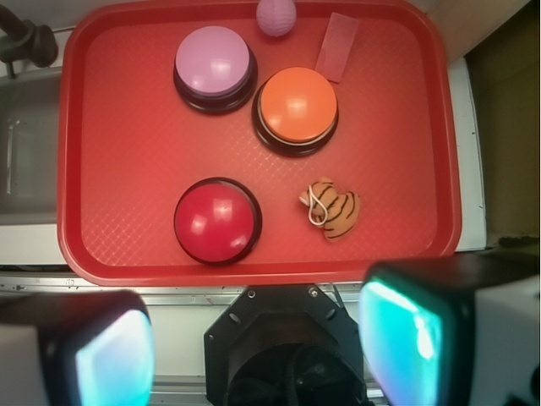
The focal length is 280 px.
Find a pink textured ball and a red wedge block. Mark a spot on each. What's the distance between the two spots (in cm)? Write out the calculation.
Pink textured ball: at (277, 14), depth: about 26.2 cm
Red wedge block: at (336, 46), depth: about 27.5 cm
Gap across the image: about 6.5 cm
Depth gap = 27.5 - 26.2 = 1.3 cm
Total distance = sqrt(gap across the image^2 + depth gap^2) = sqrt(6.5^2 + 1.3^2) = 6.6 cm
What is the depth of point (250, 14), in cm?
28.5
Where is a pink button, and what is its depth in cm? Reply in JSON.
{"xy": [213, 64], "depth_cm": 25.0}
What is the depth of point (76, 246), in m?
0.273
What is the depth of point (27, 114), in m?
0.293
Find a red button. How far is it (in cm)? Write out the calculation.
Position in the image: (217, 220)
Opposite edges: (217, 178), (217, 265)
Apparent size = 265 - 178 = 87 px
Actual size: about 8.2 cm
Distance = focal length * actual size / apparent size = 280 * 8.2 / 87 = 26.4 cm
